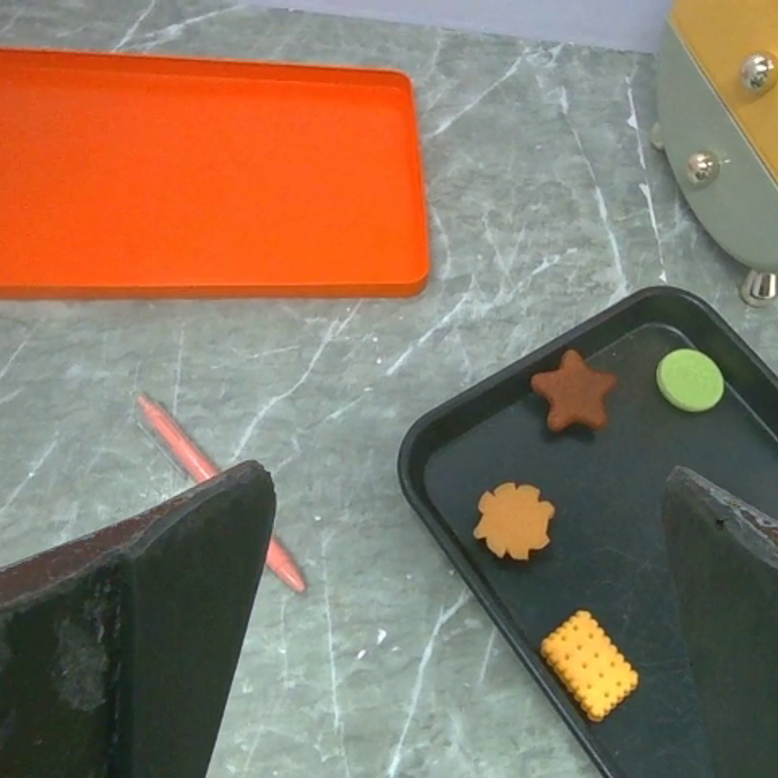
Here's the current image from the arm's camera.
Determine if the brown star near (572, 384) sits right or left of the black tray near (754, 444) in the picture. -> Left
Is my hand over to the left of the green round near (688, 371)? True or false? -> True
Assess: does a 0.35 m forward motion of the gripper take the fingertips past the black tray near (754, 444)? True or false? -> True
